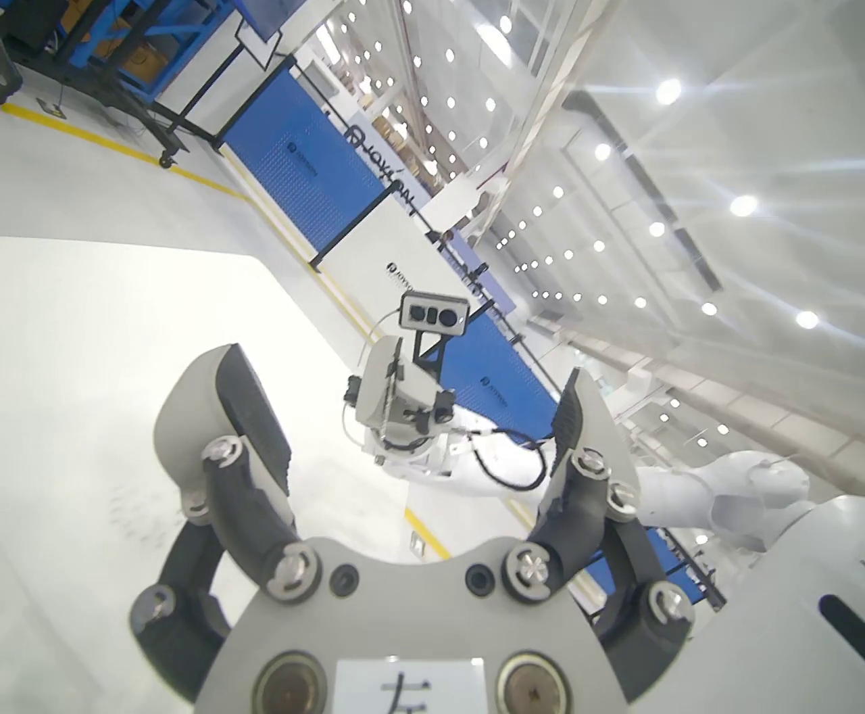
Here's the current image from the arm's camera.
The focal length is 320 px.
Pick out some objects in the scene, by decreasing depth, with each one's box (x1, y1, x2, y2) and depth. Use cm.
blue partition panel: [442, 314, 556, 438], 346.8 cm
white partition panel: [321, 196, 480, 348], 325.0 cm
blue partition panel: [226, 70, 383, 250], 302.2 cm
white partition panel: [158, 0, 340, 134], 269.1 cm
cardboard box: [61, 0, 168, 84], 206.2 cm

